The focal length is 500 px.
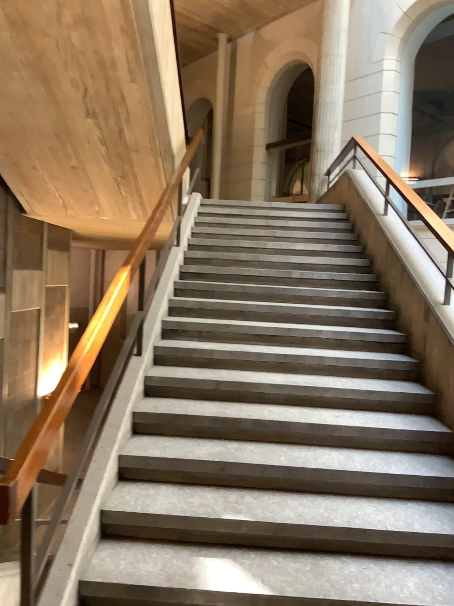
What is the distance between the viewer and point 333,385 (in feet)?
11.7

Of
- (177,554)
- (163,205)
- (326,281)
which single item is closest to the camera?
(177,554)

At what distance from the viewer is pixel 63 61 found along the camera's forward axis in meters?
4.52

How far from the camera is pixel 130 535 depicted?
8.14 feet

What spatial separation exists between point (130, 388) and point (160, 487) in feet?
1.87

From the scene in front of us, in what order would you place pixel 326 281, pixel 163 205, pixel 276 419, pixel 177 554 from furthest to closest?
pixel 326 281, pixel 163 205, pixel 276 419, pixel 177 554

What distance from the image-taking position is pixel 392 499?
8.89 ft

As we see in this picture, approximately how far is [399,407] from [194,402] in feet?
4.49

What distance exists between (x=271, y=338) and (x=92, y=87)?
2.92 metres

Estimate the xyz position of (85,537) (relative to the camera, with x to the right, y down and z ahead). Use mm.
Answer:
(-622, 1063, 2227)

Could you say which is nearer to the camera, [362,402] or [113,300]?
[113,300]

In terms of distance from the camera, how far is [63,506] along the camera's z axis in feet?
7.08

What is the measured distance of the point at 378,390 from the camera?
3.52 meters

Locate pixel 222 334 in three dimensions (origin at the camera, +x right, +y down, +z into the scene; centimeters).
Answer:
(-3, 30, 405)

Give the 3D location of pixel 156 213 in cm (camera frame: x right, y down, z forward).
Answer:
(-54, -64, 391)

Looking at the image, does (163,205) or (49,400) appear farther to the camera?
(163,205)

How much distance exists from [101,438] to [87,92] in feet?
11.6

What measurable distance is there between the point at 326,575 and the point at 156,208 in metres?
2.74

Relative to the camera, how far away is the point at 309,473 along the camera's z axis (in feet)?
9.02

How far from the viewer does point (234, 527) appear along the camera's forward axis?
95.6 inches

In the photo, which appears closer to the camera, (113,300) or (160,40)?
(113,300)

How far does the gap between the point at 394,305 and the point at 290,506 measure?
231cm

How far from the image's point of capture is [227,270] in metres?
4.99
